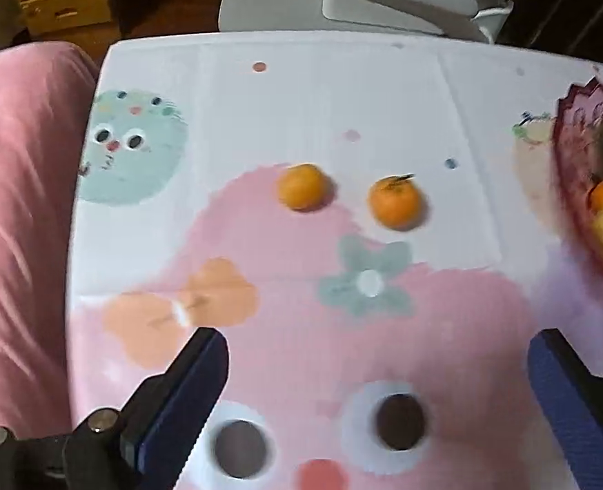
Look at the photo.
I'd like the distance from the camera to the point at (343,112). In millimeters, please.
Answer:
359 mm.
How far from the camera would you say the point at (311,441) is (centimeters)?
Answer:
26.3 cm.
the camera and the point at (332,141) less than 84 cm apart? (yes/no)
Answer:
Yes.
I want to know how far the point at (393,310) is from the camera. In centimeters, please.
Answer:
29.9 cm.
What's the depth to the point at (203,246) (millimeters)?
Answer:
306 mm.
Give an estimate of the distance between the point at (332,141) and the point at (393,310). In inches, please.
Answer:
5.8 in.
